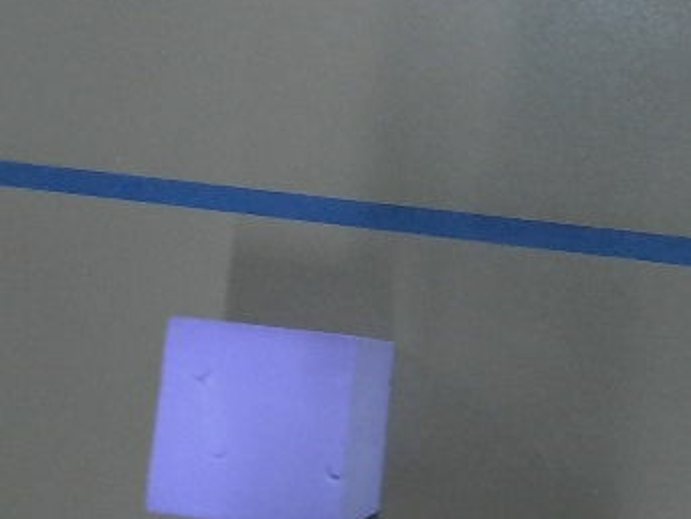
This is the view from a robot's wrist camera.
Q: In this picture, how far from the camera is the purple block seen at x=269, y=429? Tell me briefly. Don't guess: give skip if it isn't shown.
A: Roughly 11.3 inches from the viewpoint.
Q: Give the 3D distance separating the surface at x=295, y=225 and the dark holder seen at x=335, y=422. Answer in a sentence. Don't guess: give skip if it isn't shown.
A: skip
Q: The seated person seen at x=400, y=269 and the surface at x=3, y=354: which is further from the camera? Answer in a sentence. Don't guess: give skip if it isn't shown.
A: skip
